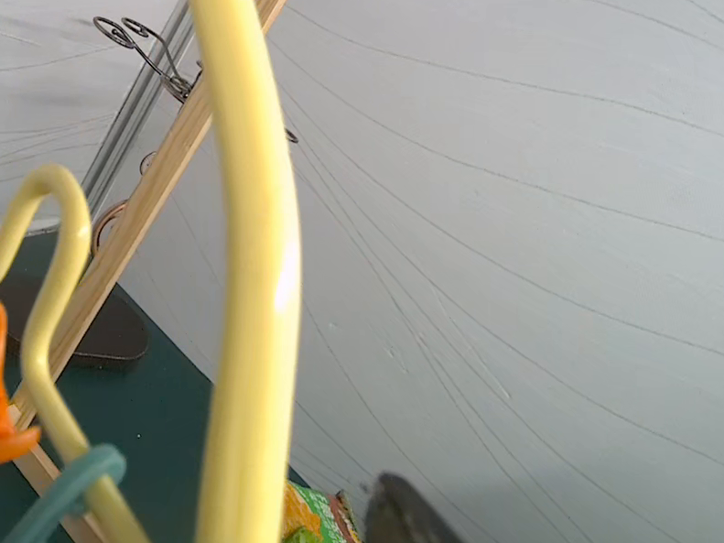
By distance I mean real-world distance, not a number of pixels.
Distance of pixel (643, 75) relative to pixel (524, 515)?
45.5 centimeters.
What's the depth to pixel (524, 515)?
81.9 centimeters.
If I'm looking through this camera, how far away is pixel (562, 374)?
78.3 centimeters.
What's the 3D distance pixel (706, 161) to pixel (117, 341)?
62.6 centimeters.
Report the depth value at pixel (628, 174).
73.2 centimeters.
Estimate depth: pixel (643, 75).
71.0 centimeters.
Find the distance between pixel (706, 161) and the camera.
71.4 centimeters.
